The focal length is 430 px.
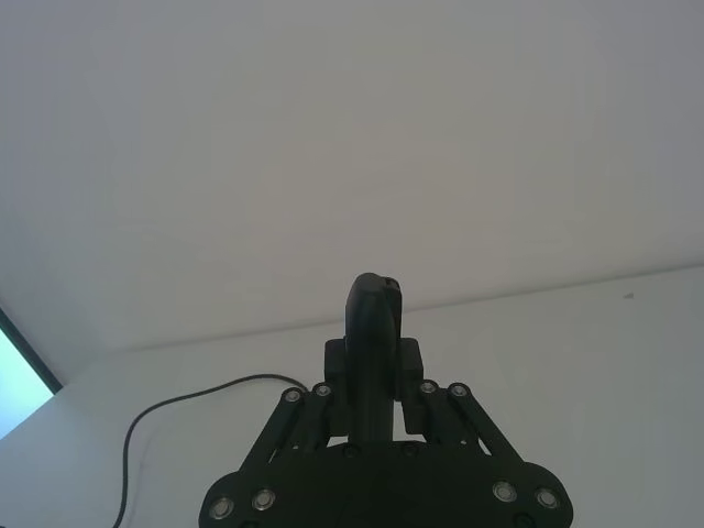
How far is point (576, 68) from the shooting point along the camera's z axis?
393 millimetres

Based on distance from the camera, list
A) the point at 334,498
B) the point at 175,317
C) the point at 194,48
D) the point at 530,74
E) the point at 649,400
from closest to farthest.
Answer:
the point at 334,498, the point at 649,400, the point at 530,74, the point at 194,48, the point at 175,317

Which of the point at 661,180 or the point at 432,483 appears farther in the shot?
the point at 661,180

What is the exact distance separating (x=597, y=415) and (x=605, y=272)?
0.672 ft

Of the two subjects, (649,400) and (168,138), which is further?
(168,138)

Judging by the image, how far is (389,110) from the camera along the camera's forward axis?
1.469 ft

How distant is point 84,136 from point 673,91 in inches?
25.68

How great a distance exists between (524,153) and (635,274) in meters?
0.193

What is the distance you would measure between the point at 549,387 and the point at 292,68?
399mm

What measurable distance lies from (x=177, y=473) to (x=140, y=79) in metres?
0.439

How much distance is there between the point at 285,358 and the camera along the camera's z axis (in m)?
0.558

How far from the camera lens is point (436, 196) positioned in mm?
488

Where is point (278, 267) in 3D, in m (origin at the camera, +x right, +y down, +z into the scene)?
(-0.102, 0.005, 0.589)

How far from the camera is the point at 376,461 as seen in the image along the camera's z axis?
0.109 metres

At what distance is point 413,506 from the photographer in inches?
3.77

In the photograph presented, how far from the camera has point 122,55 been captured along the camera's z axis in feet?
1.580

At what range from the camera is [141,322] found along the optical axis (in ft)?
2.317

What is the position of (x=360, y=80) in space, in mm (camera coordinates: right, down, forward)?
(6, -186, 438)

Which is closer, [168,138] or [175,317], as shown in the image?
[168,138]

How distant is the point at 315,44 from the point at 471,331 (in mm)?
343

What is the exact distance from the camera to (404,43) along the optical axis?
1.348ft

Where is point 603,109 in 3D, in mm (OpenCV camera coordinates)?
(236, -147, 406)

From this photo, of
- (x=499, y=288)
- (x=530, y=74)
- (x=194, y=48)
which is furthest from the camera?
(x=499, y=288)
